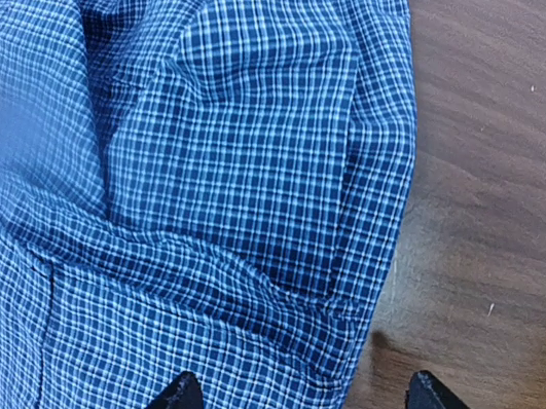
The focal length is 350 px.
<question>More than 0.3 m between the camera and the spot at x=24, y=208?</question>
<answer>nope</answer>
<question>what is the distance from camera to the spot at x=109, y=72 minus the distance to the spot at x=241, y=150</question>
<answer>about 0.025 m</answer>
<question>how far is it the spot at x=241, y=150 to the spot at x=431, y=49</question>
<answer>about 0.115 m</answer>
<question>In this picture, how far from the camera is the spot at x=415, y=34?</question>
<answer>about 0.164 m</answer>
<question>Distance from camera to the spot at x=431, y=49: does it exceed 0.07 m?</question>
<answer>yep</answer>
